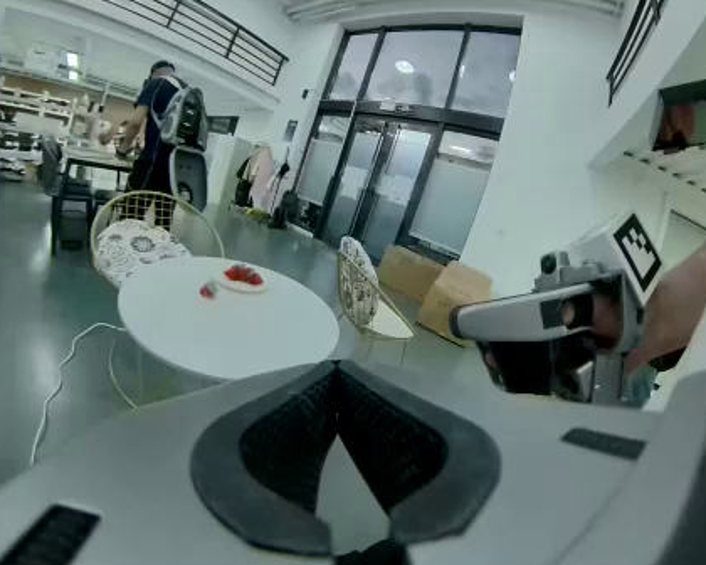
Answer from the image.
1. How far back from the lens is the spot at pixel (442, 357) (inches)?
Relative to the camera, the spot at pixel (442, 357) sits at a depth of 83.9 inches.
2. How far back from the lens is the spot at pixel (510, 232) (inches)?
Relative to the camera, the spot at pixel (510, 232) sits at a depth of 114.1 inches.
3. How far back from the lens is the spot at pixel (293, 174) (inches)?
Relative to the camera, the spot at pixel (293, 174) sits at a depth of 175.7 inches.
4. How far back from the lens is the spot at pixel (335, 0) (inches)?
Relative to the camera, the spot at pixel (335, 0) sits at a depth of 117.9 inches.
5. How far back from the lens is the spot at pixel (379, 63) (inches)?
Relative to the camera, the spot at pixel (379, 63) sits at a depth of 142.1 inches.
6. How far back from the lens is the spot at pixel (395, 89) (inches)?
Relative to the camera, the spot at pixel (395, 89) sits at a depth of 140.7 inches.
